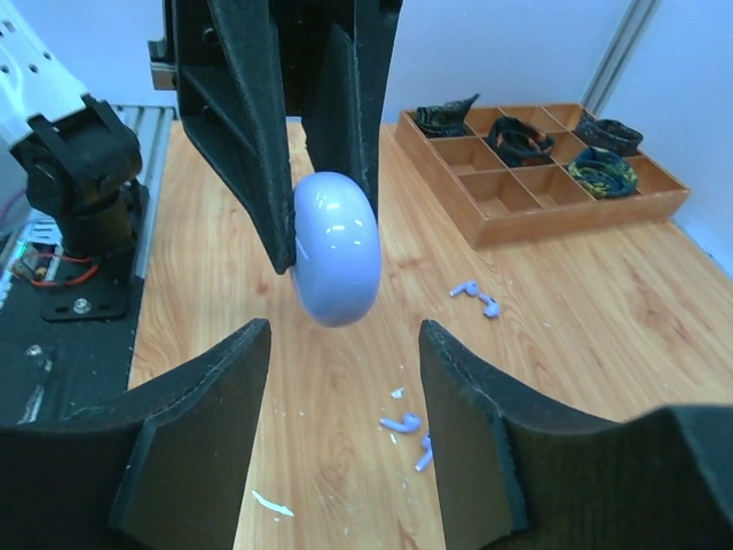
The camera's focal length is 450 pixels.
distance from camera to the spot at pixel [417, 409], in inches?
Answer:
15.3 inches
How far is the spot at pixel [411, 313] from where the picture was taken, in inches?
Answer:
18.3 inches
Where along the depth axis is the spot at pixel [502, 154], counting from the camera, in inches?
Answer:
24.2 inches
